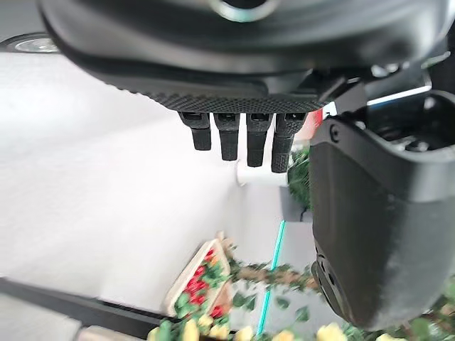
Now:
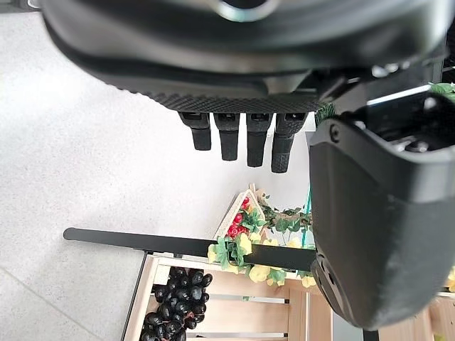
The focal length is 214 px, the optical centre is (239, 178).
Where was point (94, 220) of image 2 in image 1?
[30, 270]
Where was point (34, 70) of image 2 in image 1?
[6, 110]
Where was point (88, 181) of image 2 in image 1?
[34, 226]
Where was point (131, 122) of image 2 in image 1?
[100, 166]
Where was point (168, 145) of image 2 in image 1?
[135, 190]
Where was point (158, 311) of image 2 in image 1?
out of view
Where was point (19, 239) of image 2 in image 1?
out of view
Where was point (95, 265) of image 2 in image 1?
[20, 323]
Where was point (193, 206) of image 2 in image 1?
[150, 256]
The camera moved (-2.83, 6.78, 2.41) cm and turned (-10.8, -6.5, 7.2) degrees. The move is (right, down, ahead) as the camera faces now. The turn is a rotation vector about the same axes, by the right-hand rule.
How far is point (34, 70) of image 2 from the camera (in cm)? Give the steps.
Same point in image 1: (6, 110)
Lens distortion: too large to triangulate
Depth by eye ≈ 52.3 cm
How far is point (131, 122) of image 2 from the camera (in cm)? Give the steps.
Same point in image 1: (100, 166)
Lens distortion: small
With the camera's turn undone = (100, 166) rotated by (10.8, 6.5, -7.2) degrees = (127, 142)
Disparity in y = 142 - 122 = 20 px
Pixels from centre = 142 - 178 = -36 px
Depth = (focal length · move down - pixels from centre · move ahead) / disparity = (214 · 6.78 - (-36) · 2.41) / 20 = (1450.92 - (-86.76)) / 20 = 1537.68 / 20 = 76.9 cm
